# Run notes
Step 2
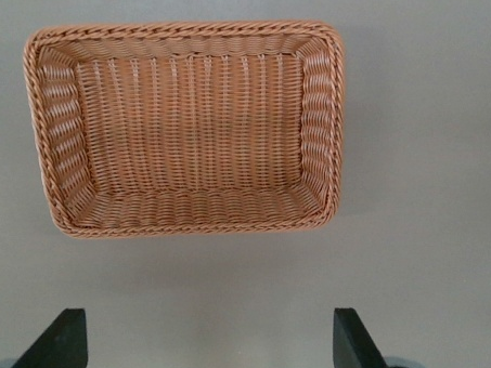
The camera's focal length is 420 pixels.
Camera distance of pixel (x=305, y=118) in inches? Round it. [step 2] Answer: 21
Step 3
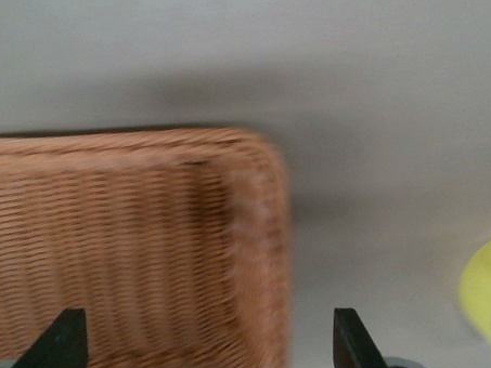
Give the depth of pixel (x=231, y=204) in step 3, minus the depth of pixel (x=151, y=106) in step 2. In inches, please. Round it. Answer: -7
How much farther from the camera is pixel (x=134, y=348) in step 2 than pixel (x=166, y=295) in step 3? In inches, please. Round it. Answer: 11
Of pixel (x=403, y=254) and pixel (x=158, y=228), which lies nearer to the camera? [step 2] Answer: pixel (x=158, y=228)
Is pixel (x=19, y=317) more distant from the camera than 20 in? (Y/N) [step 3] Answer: N
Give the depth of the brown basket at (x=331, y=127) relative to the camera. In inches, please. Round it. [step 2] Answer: 19
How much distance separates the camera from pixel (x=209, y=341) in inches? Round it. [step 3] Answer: 15
